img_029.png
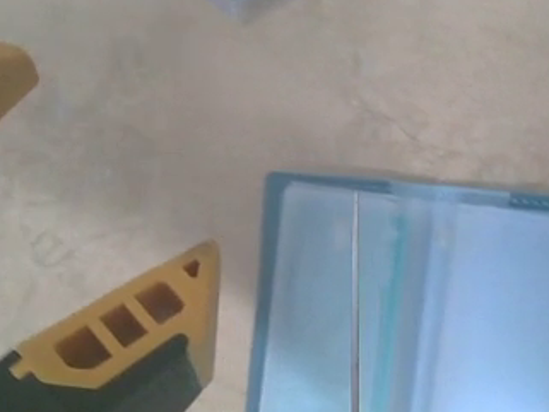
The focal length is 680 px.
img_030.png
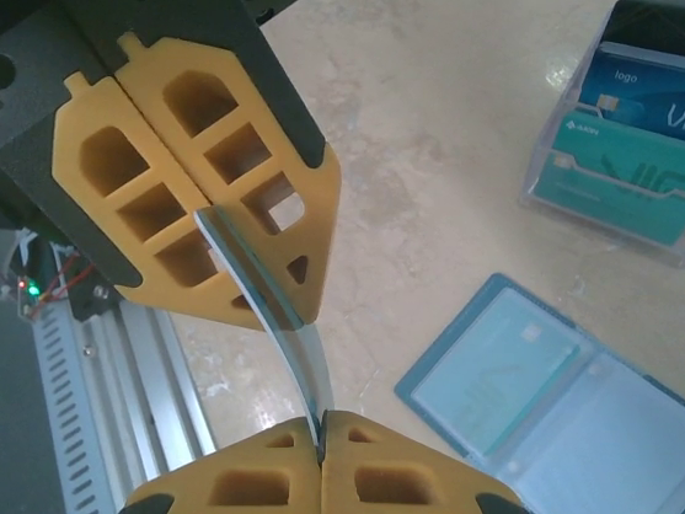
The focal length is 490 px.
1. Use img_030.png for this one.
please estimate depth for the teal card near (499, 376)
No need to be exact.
29 cm
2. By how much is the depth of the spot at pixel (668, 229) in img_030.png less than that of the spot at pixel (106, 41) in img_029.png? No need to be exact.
7 cm
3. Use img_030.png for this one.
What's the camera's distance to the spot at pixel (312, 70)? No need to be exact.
46 cm
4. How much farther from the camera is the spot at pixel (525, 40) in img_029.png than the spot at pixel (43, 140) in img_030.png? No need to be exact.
10 cm
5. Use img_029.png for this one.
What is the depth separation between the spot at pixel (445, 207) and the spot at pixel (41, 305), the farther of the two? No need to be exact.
21 cm
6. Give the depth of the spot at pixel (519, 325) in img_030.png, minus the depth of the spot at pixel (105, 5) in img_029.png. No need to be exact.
-6 cm
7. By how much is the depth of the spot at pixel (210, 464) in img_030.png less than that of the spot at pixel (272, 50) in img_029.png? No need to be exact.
19 cm
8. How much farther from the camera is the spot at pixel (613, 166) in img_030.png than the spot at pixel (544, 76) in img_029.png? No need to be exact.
12 cm
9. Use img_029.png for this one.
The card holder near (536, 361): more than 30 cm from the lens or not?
No
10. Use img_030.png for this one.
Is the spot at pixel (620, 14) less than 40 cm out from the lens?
Yes
